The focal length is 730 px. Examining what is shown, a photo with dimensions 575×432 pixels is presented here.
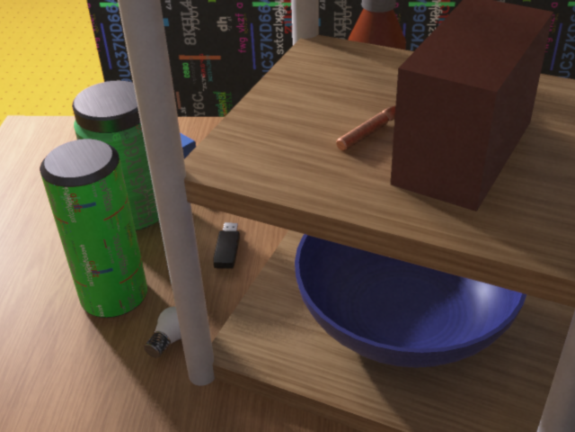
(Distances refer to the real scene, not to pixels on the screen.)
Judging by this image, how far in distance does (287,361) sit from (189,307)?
0.087 meters

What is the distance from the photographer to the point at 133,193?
61.5cm

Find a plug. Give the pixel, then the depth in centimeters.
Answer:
(226, 247), 61.5 centimeters

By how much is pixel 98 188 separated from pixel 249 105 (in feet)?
0.381

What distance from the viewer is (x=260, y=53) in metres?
1.116

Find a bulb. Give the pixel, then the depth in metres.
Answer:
(163,333), 0.529 metres

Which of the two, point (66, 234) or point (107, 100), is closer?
point (66, 234)

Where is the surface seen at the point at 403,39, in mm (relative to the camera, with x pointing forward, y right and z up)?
(667, 106, 161)

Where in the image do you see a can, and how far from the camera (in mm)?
(95, 226), 506 mm

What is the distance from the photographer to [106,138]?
1.903 feet

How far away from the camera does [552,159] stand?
41.1 cm

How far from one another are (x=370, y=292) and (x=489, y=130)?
9.02 inches

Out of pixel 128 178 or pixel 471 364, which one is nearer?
pixel 471 364

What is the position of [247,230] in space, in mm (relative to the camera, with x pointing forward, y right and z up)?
(642, -35, -13)

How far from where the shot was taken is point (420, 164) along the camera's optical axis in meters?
0.379

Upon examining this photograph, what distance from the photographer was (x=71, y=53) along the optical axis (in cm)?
251.6

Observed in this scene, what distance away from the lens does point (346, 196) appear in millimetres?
391

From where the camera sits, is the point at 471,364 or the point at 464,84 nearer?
the point at 464,84

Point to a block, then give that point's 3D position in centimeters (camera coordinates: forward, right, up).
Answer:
[467, 100], at (34.3, 8.5, 5.4)

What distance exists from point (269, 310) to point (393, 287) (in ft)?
0.310

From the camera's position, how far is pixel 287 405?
0.499 m
